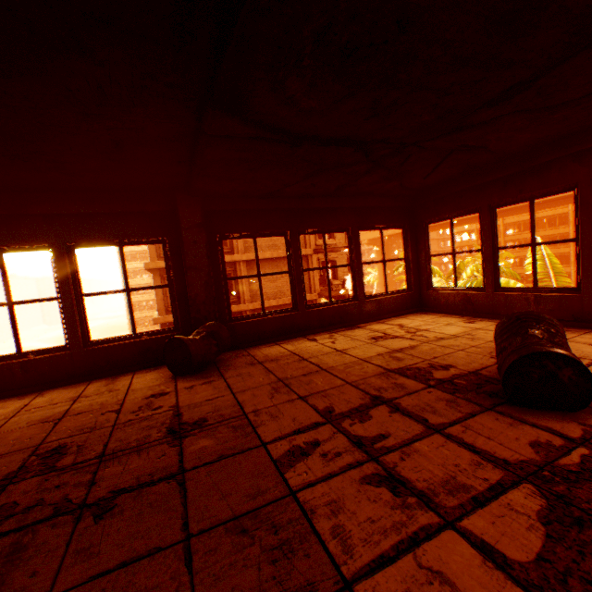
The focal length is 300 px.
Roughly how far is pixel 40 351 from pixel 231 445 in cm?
374

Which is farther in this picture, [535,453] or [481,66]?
[481,66]

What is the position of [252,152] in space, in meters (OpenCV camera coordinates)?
(-0.46, -1.55, 3.19)

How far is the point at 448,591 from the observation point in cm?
109

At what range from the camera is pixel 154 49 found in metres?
1.79

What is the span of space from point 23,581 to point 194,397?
1.90 metres

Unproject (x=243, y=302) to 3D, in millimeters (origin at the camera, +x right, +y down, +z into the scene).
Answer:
(-3305, 380, 18719)

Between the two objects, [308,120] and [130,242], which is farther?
[130,242]

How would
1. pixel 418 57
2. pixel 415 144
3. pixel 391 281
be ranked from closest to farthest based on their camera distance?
pixel 418 57 < pixel 415 144 < pixel 391 281

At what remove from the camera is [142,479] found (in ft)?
6.32

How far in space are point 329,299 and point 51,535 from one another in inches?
198

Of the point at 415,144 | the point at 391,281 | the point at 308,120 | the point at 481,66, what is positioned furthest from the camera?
the point at 391,281

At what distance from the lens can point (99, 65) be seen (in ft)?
6.11

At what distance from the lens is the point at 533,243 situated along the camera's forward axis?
470 cm

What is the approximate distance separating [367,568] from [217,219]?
4797mm

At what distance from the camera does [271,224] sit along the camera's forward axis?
17.7 ft

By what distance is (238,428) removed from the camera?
2434mm

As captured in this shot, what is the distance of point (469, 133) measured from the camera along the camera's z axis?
3426 mm

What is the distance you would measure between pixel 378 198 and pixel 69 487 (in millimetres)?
6244

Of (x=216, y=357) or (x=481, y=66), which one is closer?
(x=481, y=66)

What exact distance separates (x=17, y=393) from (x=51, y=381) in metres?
0.37

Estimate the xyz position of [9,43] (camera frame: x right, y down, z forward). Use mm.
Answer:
(-1581, -1392, 1635)

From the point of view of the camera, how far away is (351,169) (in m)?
4.13
